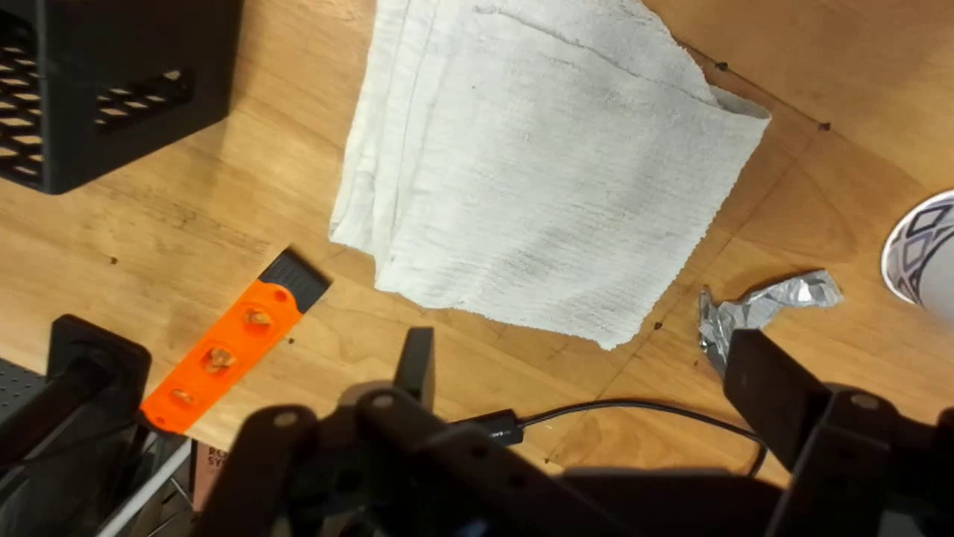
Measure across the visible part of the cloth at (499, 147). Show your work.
True size: about 22.6 cm
Endpoints: (354, 114), (723, 198)
Size in the image = sqrt((723 - 354)^2 + (198 - 114)^2) = 378 px
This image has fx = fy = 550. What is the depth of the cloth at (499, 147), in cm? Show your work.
Depth = focal length * true size / size in the image = 550 * 22.6 / 378 = 32.9 cm
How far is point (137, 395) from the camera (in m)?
0.45
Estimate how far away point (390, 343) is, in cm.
41.5
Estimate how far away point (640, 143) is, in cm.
31.5
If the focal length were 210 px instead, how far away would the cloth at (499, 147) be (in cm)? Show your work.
Depth = focal length * true size / size in the image = 210 * 22.6 / 378 = 12.6 cm
